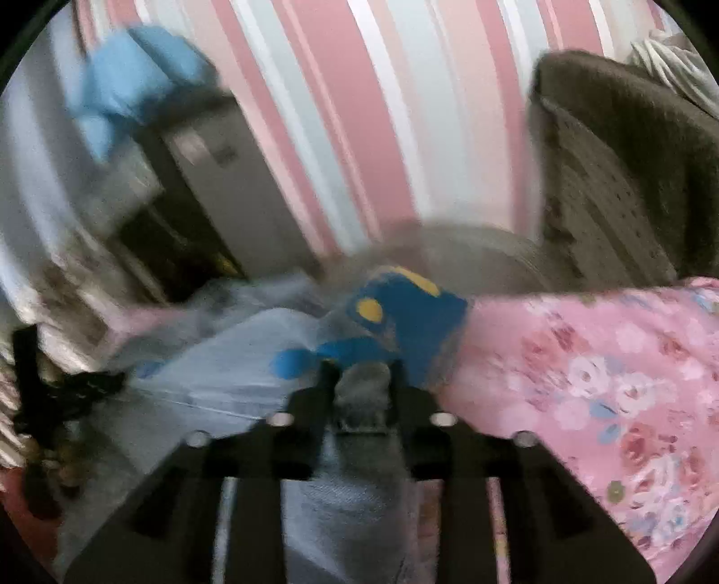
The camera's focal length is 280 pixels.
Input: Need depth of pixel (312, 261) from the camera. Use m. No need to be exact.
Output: It's 0.82 meters away.
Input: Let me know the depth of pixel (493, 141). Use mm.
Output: Around 471 millimeters.
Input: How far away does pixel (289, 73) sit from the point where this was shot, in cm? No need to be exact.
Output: 44 centimeters.
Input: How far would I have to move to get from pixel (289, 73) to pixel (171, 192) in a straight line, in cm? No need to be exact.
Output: Roughly 36 centimeters.
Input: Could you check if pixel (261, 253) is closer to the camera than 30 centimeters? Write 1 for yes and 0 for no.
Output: 0
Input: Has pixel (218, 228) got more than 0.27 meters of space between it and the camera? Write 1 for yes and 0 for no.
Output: 1
